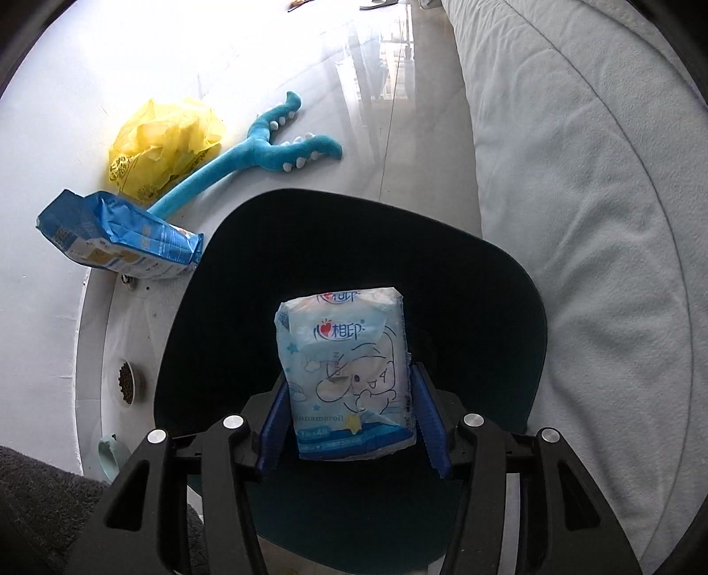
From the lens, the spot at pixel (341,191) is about 0.481 m away.
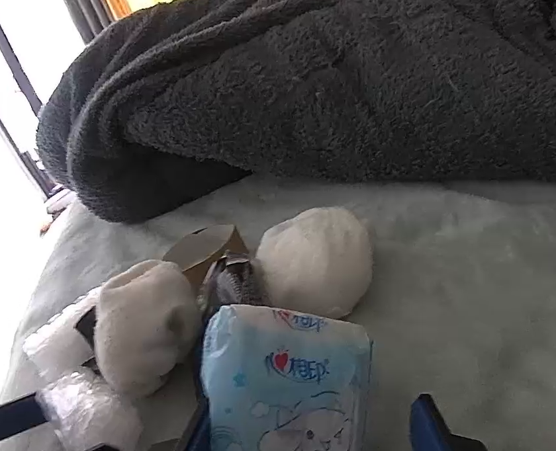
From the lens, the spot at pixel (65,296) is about 0.314 m away.
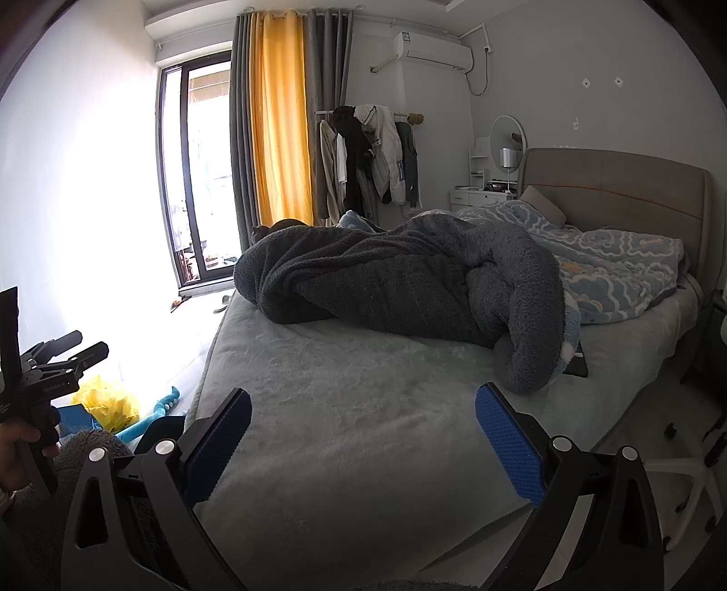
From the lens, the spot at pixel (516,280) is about 0.309 m away.
